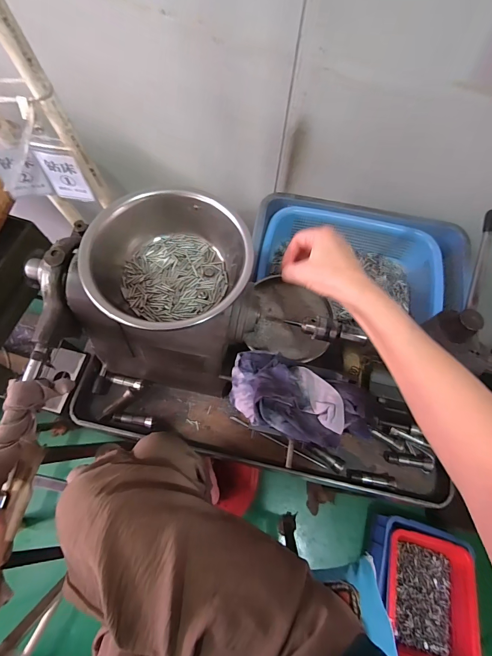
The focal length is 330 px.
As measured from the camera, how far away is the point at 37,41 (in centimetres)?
55.9

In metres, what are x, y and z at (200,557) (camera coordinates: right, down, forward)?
(-0.049, 0.249, 0.358)

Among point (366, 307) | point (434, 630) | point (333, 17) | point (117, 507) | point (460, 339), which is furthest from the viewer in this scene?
point (434, 630)

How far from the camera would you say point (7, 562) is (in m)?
0.551

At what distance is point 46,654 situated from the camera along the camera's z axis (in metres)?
0.983

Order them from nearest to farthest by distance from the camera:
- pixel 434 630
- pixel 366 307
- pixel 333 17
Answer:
pixel 366 307, pixel 333 17, pixel 434 630

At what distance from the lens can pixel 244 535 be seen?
42.9 cm

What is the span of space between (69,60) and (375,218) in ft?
2.107

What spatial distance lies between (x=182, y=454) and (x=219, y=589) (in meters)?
0.184

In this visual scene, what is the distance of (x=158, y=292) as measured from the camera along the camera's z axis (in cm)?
39.8

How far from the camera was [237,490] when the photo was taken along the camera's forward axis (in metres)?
0.850

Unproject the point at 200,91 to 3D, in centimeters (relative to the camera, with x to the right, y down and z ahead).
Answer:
(-8.9, -46.7, 65.1)

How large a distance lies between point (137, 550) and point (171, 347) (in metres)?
0.248

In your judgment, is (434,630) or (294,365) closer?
(294,365)

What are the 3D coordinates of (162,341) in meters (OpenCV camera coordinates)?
(-0.120, 0.019, 0.475)

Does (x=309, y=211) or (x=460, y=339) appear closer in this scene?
(x=460, y=339)

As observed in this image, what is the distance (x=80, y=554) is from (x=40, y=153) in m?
0.519

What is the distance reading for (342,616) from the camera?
37.5cm

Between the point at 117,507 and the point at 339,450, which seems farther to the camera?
the point at 339,450

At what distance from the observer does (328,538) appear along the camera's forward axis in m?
1.134

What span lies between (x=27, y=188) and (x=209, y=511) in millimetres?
569

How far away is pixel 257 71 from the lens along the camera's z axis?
594mm

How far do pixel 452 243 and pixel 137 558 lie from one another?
2.425 feet
